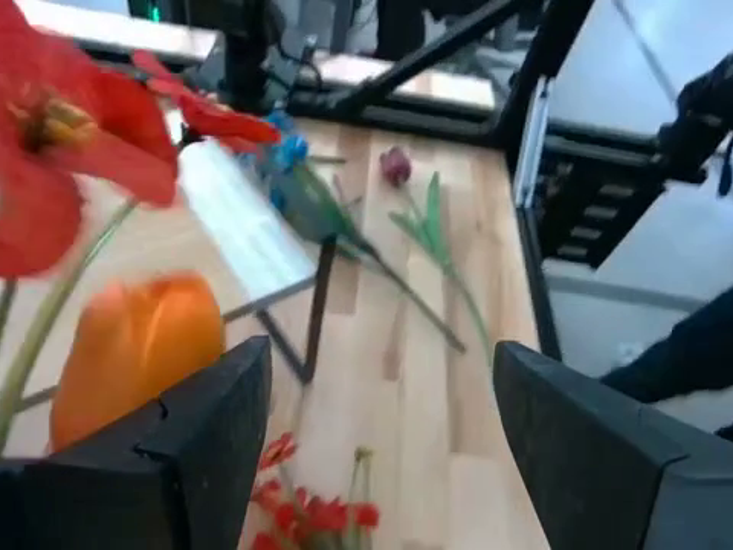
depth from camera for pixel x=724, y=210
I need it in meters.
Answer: 2.216 meters.
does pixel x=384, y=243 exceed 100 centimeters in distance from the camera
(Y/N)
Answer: N.
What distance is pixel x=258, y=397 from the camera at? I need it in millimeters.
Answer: 96 millimeters.
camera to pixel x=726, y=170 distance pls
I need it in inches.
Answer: 27.3 inches.
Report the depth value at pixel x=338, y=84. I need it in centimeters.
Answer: 69.0 centimeters.
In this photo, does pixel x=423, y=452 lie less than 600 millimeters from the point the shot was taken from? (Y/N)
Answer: Y.
